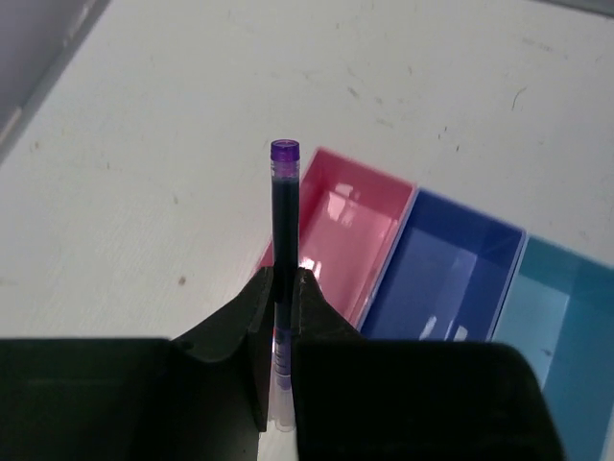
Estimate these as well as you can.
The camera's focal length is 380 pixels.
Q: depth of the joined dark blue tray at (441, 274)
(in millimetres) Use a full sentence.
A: From the viewpoint of this photo, the joined dark blue tray at (441, 274) is 302 millimetres away.
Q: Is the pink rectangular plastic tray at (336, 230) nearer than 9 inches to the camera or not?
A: no
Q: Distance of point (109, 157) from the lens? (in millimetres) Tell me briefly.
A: The camera is separated from point (109, 157) by 353 millimetres.
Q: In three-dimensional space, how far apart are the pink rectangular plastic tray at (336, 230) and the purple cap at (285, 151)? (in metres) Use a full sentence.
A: The pink rectangular plastic tray at (336, 230) and the purple cap at (285, 151) sit about 0.199 metres from each other.
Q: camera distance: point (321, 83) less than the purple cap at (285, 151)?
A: no
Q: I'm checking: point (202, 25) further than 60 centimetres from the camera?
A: no
